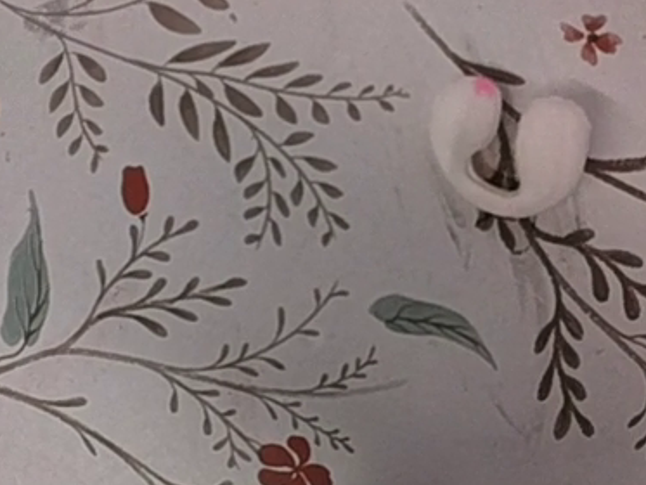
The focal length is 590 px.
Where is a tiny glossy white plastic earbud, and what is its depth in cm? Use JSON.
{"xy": [555, 129], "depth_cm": 9.0}
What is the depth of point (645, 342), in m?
0.106
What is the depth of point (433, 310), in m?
0.107
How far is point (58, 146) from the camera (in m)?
0.105
